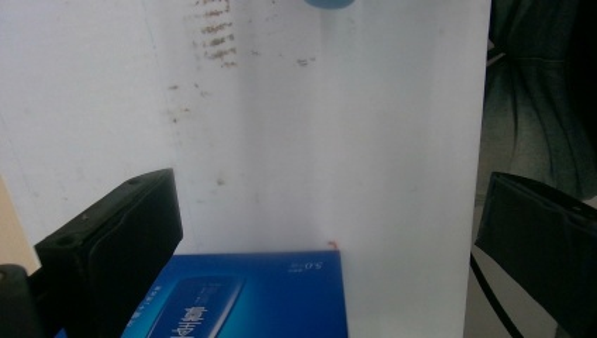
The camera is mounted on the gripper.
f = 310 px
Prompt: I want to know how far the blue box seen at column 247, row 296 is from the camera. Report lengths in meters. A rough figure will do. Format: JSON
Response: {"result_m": 0.27}

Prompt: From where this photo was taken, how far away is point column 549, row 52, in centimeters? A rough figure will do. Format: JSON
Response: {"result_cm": 36}

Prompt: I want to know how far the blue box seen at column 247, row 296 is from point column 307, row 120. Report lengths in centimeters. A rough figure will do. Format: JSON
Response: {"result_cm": 17}

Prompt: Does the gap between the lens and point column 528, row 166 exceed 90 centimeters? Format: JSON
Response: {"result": false}

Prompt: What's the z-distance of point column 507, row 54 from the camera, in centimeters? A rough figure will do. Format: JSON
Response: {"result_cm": 42}

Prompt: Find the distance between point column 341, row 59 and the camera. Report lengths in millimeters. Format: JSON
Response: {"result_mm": 277}

